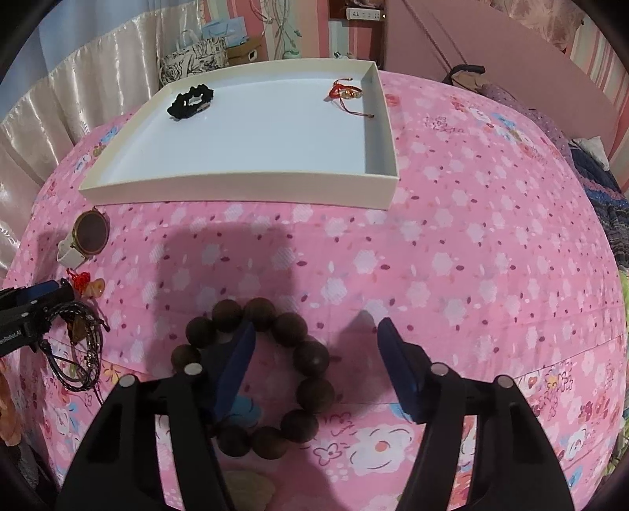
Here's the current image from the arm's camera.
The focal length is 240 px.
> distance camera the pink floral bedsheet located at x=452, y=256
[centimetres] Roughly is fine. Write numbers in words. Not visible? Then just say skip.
Fifteen centimetres
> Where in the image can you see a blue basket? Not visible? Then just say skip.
skip
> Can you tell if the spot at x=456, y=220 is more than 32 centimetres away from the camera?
No
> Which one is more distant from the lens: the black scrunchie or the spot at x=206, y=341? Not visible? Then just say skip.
The black scrunchie
